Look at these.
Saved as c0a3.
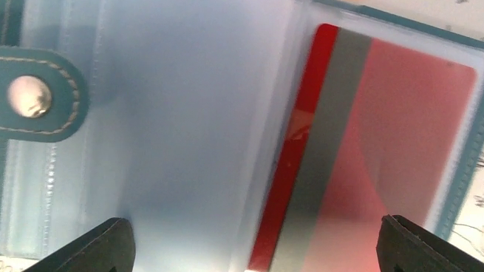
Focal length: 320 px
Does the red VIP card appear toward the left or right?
right
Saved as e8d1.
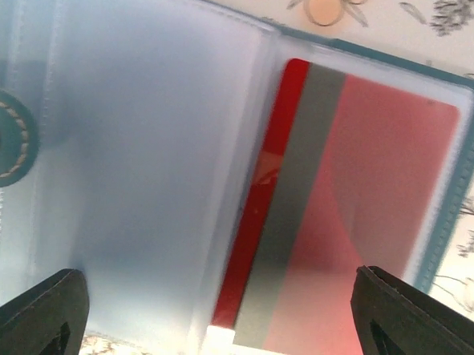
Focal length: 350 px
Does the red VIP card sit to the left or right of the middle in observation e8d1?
right
